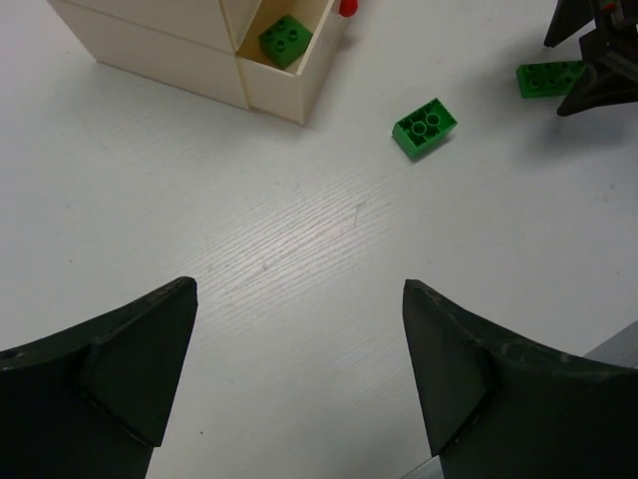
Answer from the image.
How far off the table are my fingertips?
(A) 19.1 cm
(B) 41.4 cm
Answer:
A
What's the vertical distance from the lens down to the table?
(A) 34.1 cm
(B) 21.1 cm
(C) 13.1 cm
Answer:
A
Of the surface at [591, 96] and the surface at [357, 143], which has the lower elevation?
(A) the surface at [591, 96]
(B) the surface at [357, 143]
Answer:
B
